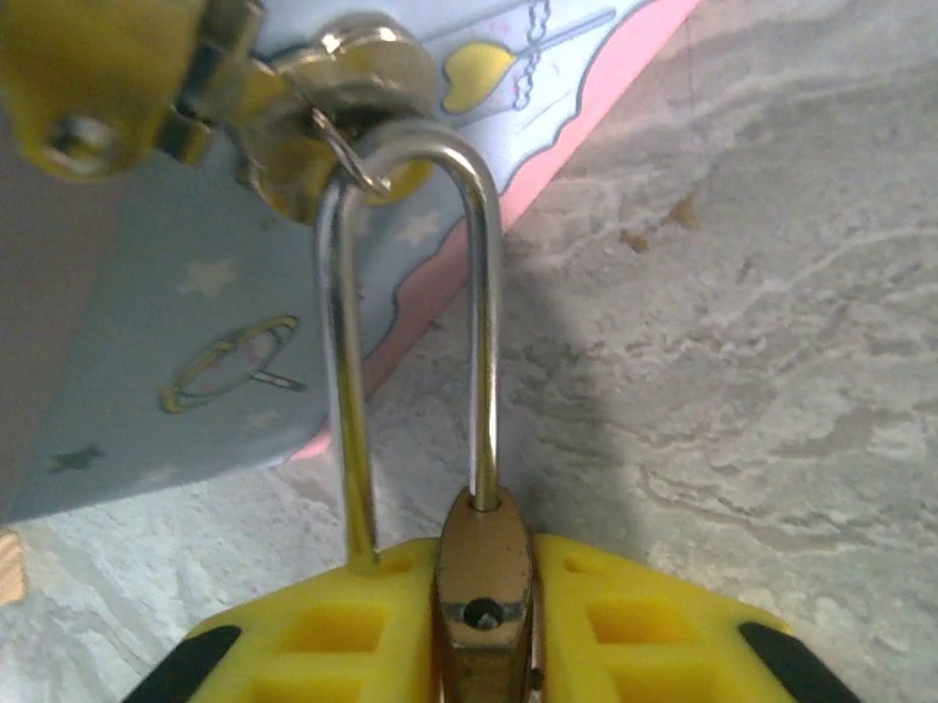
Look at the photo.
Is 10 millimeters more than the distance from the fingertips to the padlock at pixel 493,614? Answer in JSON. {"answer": false}
